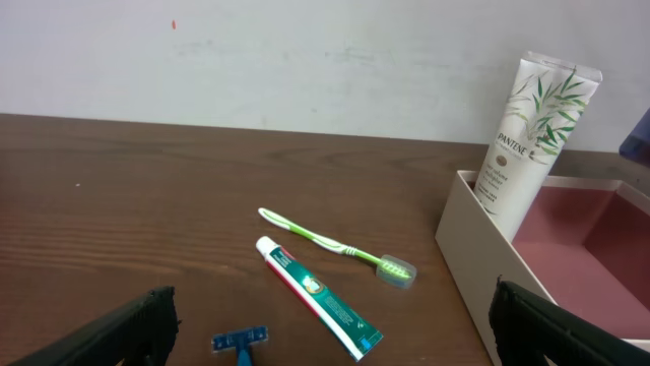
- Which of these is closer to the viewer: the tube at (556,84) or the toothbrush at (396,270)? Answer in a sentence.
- The tube is nearer.
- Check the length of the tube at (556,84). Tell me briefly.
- 5.1 inches end to end.
